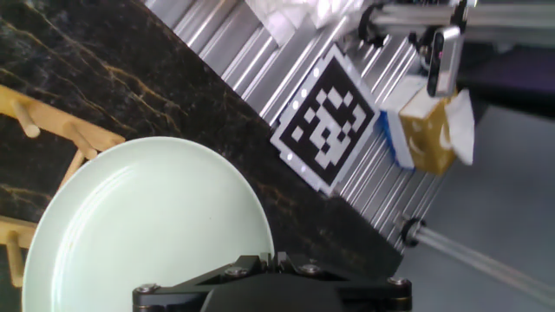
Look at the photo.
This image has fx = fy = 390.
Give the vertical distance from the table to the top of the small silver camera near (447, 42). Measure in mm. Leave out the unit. 194
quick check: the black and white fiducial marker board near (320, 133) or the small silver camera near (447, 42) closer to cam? small silver camera
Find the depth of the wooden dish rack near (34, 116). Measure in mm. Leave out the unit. 352
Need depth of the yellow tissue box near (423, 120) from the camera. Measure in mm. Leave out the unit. 624
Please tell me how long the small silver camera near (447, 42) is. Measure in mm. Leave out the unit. 82
